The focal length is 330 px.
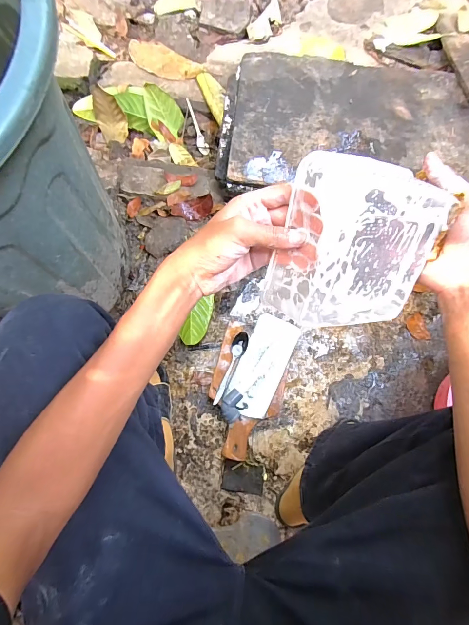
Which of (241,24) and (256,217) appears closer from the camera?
(256,217)

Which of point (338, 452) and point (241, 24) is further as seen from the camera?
point (241, 24)

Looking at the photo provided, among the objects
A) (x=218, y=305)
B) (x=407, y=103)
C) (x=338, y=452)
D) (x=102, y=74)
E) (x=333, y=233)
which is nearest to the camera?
(x=333, y=233)

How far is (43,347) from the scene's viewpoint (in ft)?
0.96

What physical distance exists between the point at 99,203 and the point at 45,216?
0.15 meters

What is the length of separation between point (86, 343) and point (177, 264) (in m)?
0.12

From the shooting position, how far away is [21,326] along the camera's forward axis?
0.973ft

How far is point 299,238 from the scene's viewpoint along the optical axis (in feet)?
0.93

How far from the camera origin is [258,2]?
1.13 metres

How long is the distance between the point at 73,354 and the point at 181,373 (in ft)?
1.57

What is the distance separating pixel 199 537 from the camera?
0.37 m

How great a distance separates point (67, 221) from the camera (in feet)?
1.52

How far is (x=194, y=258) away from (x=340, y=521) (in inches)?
12.89

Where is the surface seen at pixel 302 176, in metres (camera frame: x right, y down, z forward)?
(0.057, -0.113, 0.270)

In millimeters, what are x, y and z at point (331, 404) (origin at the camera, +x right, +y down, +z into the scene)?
(223, 212, 751)

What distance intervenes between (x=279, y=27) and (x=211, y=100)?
400mm

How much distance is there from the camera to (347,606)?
1.064 ft

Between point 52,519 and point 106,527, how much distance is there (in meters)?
0.09

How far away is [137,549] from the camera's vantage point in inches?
13.28

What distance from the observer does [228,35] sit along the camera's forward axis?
43.12 inches

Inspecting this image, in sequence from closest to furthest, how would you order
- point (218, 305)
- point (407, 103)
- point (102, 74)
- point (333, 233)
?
point (333, 233) < point (218, 305) < point (407, 103) < point (102, 74)

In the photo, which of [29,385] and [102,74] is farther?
[102,74]

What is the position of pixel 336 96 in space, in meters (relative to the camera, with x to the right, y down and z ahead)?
(0.288, -0.613, 0.923)
